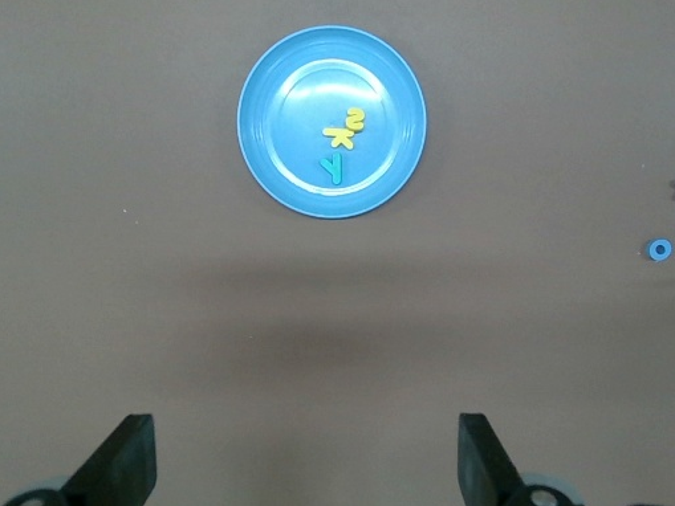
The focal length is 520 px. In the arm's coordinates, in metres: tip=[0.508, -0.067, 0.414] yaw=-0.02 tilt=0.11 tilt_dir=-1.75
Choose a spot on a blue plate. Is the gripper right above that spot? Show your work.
Blue plate: at (332, 106)
Going straight down, the gripper lands at: (337, 215)
Gap right in the picture ~ -0.003 m
Gap up in the picture ~ 0.116 m
Picture right, in the arm's axes = (cos(yaw), sin(yaw)) = (cos(-0.02), sin(-0.02)) = (1.000, -0.020)
Picture up, in the arm's axes = (-sin(yaw), cos(yaw)) = (0.020, 1.000)
Move = gap right * picture right + gap up * picture up = -0.003 * (1.000, -0.020) + 0.116 * (0.020, 1.000) = (-0.001, 0.116) m
Goal = tip + move = (0.508, -0.067) + (-0.001, 0.116) = (0.507, 0.049) m
Distance to move = sqrt((-0.001)**2 + 0.116**2) = 0.116 m
Lined up (within 0.02 m)? 0.116 >= 0.02, so no
